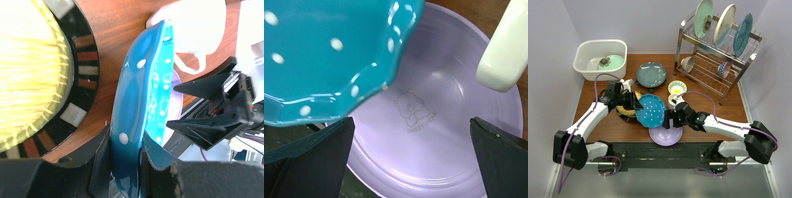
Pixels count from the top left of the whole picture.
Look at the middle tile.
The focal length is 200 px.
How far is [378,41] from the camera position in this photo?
0.129 metres

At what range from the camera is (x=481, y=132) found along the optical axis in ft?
0.398

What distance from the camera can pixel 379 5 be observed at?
11.8 centimetres

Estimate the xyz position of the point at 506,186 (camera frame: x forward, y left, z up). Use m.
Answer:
(0.089, -0.051, -0.040)

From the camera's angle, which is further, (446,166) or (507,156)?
(446,166)

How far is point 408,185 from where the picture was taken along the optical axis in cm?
21.9

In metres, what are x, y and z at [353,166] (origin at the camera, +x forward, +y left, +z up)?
(0.236, 0.048, -0.078)

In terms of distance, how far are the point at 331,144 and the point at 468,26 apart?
0.117 meters

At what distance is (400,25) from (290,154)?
84 mm

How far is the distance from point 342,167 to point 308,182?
41 mm

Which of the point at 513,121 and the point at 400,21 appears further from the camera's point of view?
the point at 513,121

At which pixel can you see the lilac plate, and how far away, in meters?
[439,176], 0.202 meters

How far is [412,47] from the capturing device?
186mm

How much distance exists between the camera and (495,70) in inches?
2.74

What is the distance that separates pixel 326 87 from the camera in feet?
0.498

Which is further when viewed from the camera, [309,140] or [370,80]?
[370,80]

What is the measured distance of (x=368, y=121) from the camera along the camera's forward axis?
232mm

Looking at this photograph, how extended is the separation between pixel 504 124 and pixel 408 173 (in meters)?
0.117
